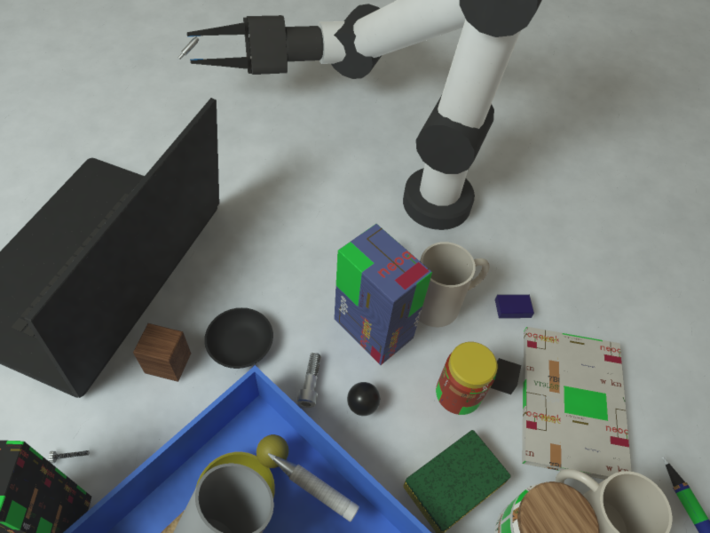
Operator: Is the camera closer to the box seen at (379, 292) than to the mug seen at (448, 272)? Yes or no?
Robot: yes
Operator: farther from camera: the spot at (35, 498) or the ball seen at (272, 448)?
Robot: ball seen at (272, 448)
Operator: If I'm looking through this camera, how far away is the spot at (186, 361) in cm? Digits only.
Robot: 79.6
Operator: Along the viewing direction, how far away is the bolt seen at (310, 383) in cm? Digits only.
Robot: 77.1
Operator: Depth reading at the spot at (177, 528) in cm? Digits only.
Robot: 57.9
